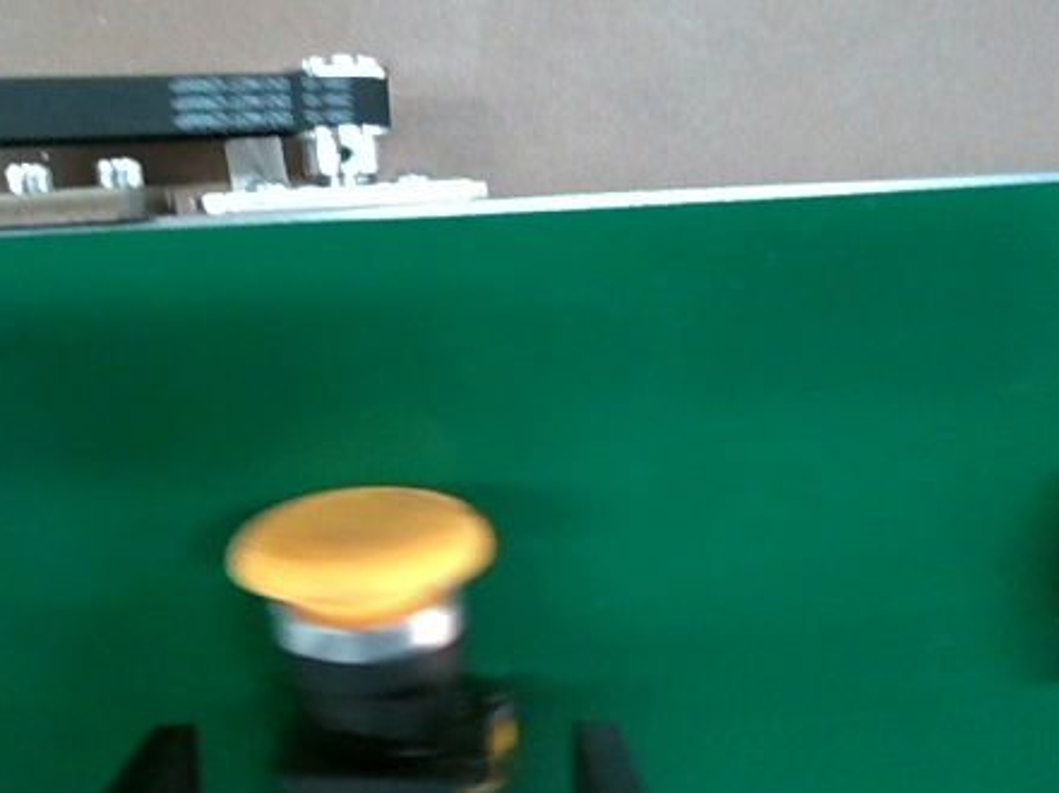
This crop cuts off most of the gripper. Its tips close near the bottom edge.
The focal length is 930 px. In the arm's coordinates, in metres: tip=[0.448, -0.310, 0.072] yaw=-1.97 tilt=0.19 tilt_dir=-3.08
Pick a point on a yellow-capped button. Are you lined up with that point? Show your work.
Yellow-capped button: pixel (363, 558)
Going straight down, the gripper lands at: (386, 766)
Offset right in the picture: about -0.001 m
Offset up in the picture: about 0.042 m
Picture right, in the arm's axes = (cos(yaw), sin(yaw)) = (cos(-1.97), sin(-1.97)) = (-0.389, -0.921)
Picture up, in the arm's axes = (-sin(yaw), cos(yaw)) = (0.921, -0.389)
Move = offset right * picture right + offset up * picture up = -0.001 * (-0.389, -0.921) + 0.042 * (0.921, -0.389) = (0.039, -0.015) m
New position = tip + move = (0.448, -0.310) + (0.039, -0.015) = (0.487, -0.325) m
Length of the move = sqrt(0.039^2 + (-0.015)^2) = 0.042 m
Lined up (within 0.02 m)? 0.042 >= 0.02, so no
